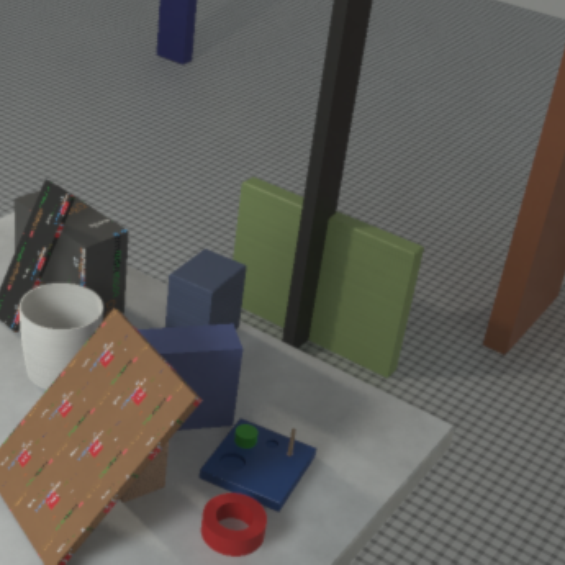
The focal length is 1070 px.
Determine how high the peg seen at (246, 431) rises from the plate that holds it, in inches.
0.5

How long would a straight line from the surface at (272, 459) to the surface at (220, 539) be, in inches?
4.6

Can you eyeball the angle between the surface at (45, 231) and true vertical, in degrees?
27

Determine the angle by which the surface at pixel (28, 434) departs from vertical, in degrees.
43

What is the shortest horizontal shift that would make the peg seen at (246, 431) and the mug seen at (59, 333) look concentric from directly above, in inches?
8.2

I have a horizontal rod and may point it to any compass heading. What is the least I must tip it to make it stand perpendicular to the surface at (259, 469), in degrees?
90

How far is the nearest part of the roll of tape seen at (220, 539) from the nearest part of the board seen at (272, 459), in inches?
0.6

